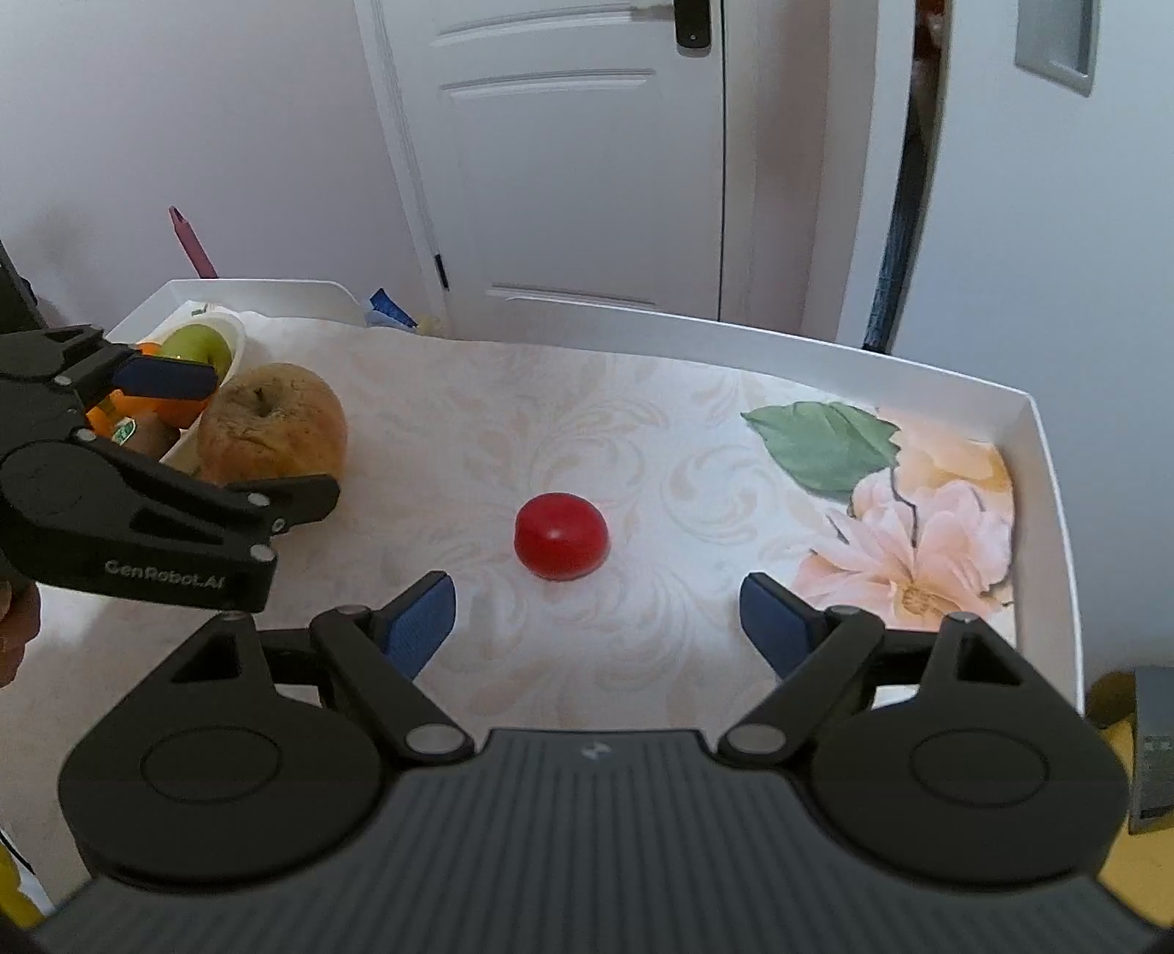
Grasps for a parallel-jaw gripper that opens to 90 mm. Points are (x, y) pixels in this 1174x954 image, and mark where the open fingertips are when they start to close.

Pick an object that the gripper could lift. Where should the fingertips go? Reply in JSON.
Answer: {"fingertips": [[497, 538], [636, 542]]}

